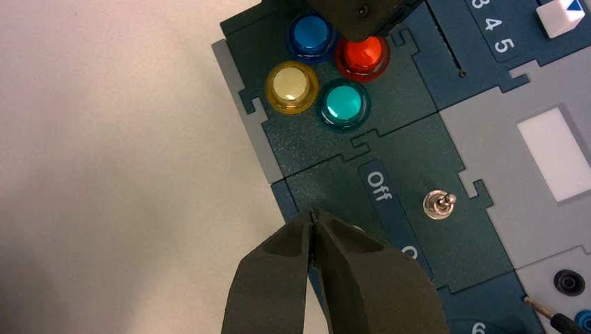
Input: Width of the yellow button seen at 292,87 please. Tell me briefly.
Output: Somewhere near 3.3 centimetres.
